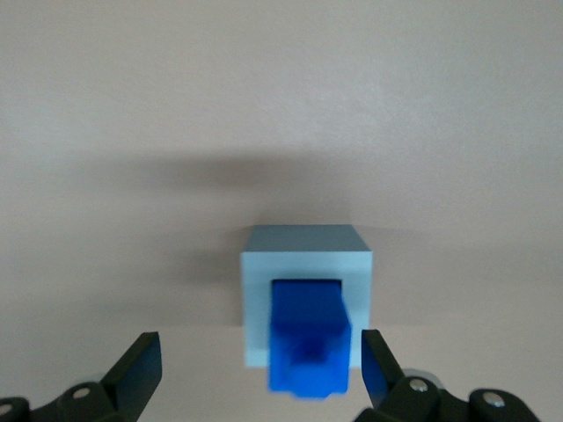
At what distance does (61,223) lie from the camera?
12.31 inches

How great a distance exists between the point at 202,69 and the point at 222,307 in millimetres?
218

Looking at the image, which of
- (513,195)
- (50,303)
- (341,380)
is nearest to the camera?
(341,380)

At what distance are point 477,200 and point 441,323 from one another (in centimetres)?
12.5

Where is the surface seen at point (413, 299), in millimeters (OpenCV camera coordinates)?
(124, 85, 326)

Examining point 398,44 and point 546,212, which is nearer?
point 398,44

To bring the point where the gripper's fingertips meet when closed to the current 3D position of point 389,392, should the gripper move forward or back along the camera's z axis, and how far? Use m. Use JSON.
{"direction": "back", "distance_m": 0.052}

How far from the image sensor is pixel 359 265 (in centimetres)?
23.9

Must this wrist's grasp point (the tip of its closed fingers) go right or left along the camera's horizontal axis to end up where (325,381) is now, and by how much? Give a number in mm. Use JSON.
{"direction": "right", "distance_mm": 31}

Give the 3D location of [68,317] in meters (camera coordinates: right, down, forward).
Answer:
(-0.214, 0.105, 0.331)

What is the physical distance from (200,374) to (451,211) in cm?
29.4

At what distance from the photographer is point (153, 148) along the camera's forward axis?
299 mm

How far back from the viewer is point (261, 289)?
0.24 meters

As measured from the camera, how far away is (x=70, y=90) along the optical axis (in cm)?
29.0

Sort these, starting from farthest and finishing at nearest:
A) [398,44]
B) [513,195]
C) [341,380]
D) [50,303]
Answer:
[50,303], [513,195], [398,44], [341,380]

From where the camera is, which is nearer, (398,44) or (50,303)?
(398,44)

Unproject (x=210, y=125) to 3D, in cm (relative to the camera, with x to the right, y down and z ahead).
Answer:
(-6.5, -7.5, 29.5)

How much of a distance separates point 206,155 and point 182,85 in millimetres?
62

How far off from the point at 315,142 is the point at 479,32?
163mm

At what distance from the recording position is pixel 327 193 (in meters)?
0.31

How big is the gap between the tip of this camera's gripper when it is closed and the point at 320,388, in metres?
0.06

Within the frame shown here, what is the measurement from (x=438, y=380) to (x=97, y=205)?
0.38m

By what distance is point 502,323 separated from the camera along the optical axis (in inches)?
13.00

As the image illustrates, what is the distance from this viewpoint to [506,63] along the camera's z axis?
0.28 m

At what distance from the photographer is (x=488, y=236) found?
31.3 centimetres

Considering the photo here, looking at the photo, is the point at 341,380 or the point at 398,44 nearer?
the point at 341,380

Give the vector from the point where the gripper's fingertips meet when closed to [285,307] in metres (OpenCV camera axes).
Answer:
(0.010, 0.005, 0.051)
